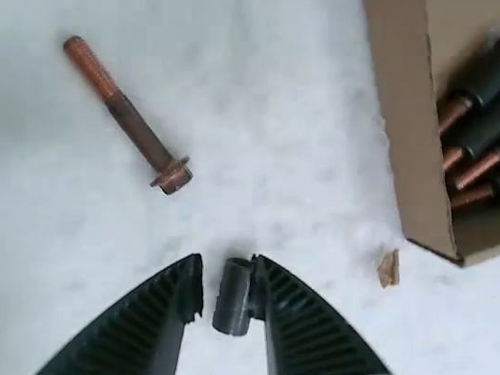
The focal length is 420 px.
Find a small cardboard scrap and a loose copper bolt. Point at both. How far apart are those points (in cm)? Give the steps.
Small cardboard scrap: pixel (388, 266), depth: about 23.2 cm
Loose copper bolt: pixel (125, 114), depth: about 17.4 cm
Gap across the image: about 14.8 cm
Depth gap = 23.2 - 17.4 = 5.8 cm
Total distance = sqrt(gap across the image^2 + depth gap^2) = sqrt(14.8^2 + 5.8^2) = 15.9 cm
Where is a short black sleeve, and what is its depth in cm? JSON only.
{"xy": [234, 297], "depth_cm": 19.7}
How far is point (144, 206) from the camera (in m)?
0.194
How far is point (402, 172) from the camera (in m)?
0.212
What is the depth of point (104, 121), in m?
0.183
